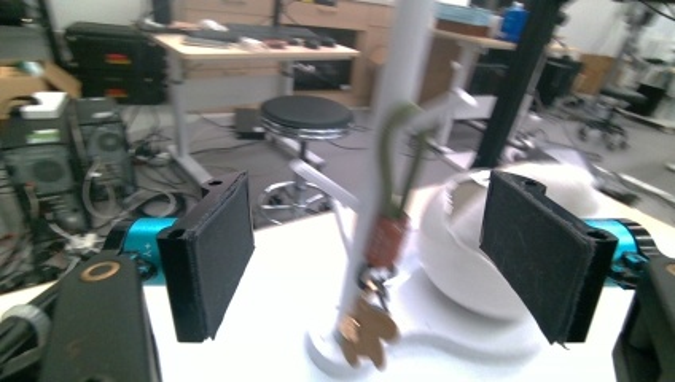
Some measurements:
What does the orange tag located at <387, 234> measure across? (Unit: centimeters)
1.8cm.
